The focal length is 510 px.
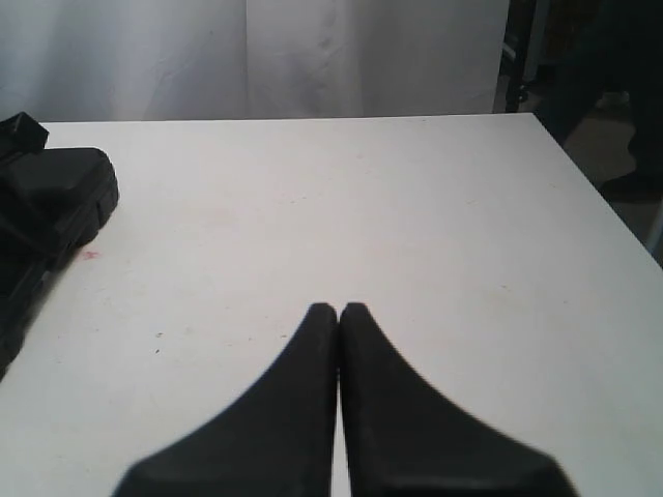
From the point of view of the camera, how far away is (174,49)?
0.77 m

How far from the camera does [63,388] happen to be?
1.068 feet

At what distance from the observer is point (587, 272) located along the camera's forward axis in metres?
0.41

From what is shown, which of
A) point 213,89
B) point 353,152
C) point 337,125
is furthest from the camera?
point 213,89

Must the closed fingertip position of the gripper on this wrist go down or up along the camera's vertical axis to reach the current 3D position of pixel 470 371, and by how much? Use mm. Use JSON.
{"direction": "down", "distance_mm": 60}

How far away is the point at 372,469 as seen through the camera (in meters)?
0.06

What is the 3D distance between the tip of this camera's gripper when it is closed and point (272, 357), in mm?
234

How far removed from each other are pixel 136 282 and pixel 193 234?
0.234 feet

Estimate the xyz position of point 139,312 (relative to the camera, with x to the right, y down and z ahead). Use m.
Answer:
(-0.142, 0.063, 0.382)

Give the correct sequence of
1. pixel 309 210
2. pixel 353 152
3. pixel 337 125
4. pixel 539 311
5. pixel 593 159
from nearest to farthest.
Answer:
pixel 539 311 → pixel 309 210 → pixel 353 152 → pixel 337 125 → pixel 593 159

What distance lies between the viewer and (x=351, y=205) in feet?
1.63

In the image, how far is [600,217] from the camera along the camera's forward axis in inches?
18.66

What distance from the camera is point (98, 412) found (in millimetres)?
311

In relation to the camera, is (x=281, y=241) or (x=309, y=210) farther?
(x=309, y=210)

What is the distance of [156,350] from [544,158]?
0.45m

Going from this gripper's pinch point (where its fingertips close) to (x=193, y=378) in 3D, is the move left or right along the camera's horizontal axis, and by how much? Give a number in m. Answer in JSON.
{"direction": "left", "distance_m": 0.090}

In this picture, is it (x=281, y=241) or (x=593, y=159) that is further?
(x=593, y=159)

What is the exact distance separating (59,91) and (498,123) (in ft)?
2.14

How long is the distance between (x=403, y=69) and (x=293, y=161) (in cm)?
34.1

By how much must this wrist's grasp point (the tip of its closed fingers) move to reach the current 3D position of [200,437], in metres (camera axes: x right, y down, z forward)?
(-0.018, -0.007, -0.056)

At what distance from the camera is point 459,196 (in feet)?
1.67

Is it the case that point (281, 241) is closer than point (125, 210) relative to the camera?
Yes

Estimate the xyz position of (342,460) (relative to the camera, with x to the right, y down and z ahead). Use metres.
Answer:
(0.007, 0.129, 0.286)

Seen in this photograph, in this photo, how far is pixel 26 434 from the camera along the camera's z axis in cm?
30.0

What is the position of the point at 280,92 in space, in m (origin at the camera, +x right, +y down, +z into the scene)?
(-0.079, -0.214, 0.812)

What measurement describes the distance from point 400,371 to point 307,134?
1.868ft

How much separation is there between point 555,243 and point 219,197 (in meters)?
0.32
